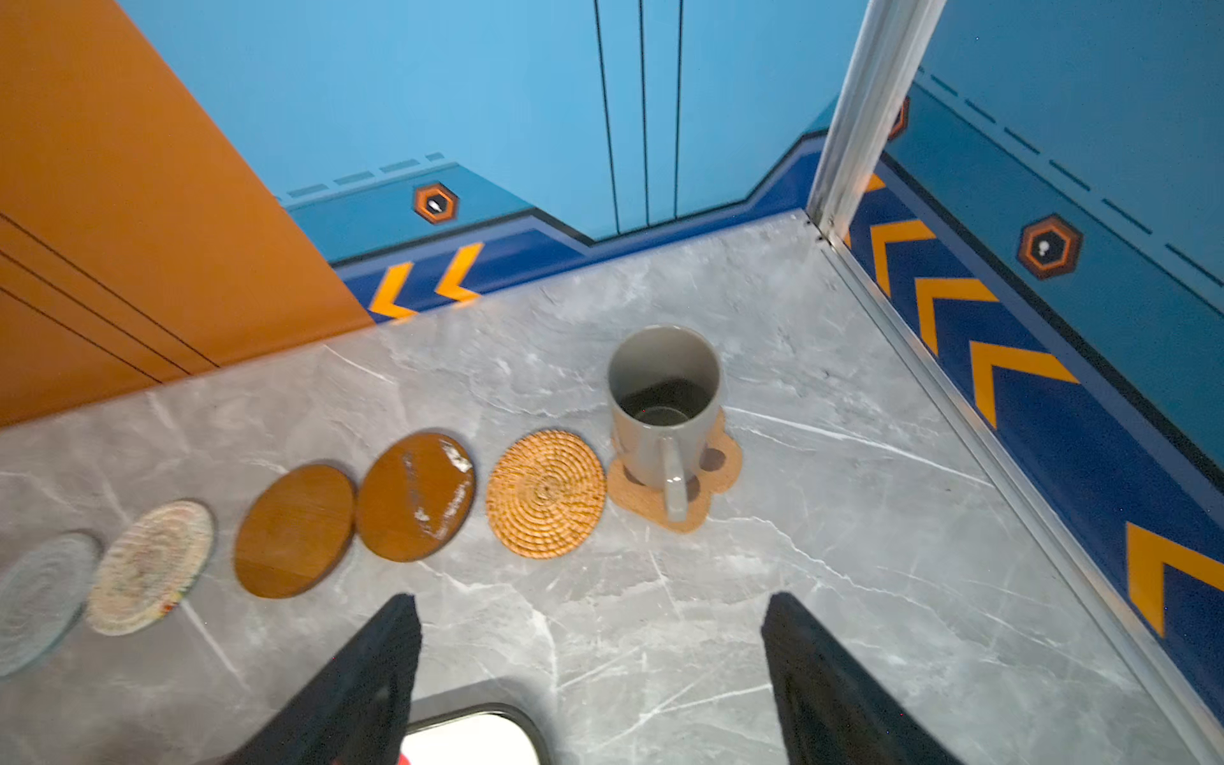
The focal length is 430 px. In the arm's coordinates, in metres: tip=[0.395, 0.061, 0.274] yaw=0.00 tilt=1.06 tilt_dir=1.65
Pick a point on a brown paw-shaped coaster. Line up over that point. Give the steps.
Brown paw-shaped coaster: pixel (721, 458)
Where the gripper would land: (644, 657)
Offset right in the picture ≈ 0.078 m
Offset up in the picture ≈ 0.138 m
Picture right, in the arm's axes = (cos(yaw), sin(yaw)) = (cos(0.00), sin(0.00)) = (1.000, 0.000)
Picture up, in the arm's axes = (-sin(yaw), cos(yaw)) = (0.000, 1.000)
Move = offset right · picture right + offset up · picture up = 0.078 · (1.000, 0.000) + 0.138 · (0.000, 1.000) = (0.078, 0.138) m
Target = tip + move = (0.395, 0.061) + (0.078, 0.138) = (0.473, 0.199) m
Length of the move = √(0.078² + 0.138²) = 0.159 m
Lined up to begin with (within 0.02 m)? 0.159 ≥ 0.02, so no
